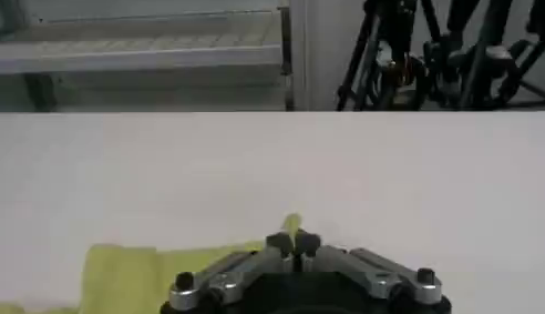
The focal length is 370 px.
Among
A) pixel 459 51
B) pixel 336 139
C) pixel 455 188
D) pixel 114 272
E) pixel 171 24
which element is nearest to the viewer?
pixel 114 272

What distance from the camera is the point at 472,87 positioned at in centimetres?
87.3

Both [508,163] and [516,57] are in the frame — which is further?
[516,57]

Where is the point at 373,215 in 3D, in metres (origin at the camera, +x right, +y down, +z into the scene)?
(0.068, 0.039, 0.242)

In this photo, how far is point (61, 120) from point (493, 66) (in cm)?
96.4

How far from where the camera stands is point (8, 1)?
1.178 meters

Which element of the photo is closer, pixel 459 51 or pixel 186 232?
pixel 186 232

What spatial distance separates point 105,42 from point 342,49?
0.726 metres

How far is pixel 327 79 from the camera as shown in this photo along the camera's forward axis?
130.9cm

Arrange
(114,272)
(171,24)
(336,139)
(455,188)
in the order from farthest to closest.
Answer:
1. (171,24)
2. (336,139)
3. (455,188)
4. (114,272)

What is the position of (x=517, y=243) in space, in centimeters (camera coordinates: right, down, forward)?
(14.6, 5.1, 21.0)

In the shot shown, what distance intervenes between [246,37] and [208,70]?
0.328 metres

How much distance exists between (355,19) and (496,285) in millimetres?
1130

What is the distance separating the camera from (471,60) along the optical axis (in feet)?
2.889

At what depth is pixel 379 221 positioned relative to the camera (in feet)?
0.777

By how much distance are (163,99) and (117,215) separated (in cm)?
108.1

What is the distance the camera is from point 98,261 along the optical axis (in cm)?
22.6

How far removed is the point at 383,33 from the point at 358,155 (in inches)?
24.78

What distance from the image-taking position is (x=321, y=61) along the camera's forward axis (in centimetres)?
128.5

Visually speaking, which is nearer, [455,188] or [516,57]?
[455,188]

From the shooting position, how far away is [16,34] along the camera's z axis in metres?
1.140

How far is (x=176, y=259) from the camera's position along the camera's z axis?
0.737 feet

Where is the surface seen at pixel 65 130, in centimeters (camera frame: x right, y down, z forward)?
(-21.4, -2.7, 38.6)
